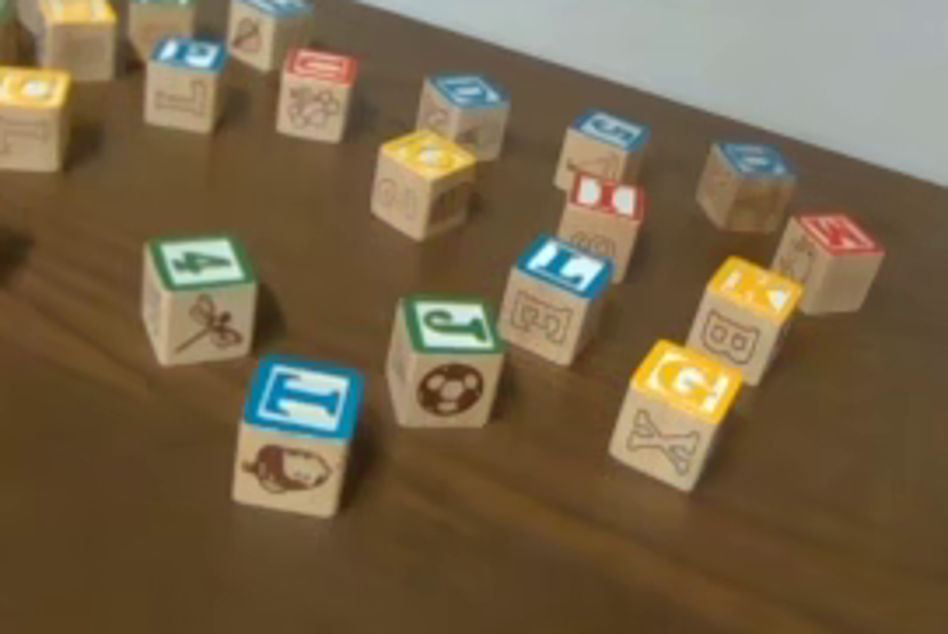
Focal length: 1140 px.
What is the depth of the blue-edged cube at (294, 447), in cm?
31.8
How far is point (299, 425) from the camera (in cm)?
31.0
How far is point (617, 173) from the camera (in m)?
0.50
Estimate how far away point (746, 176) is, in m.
0.51
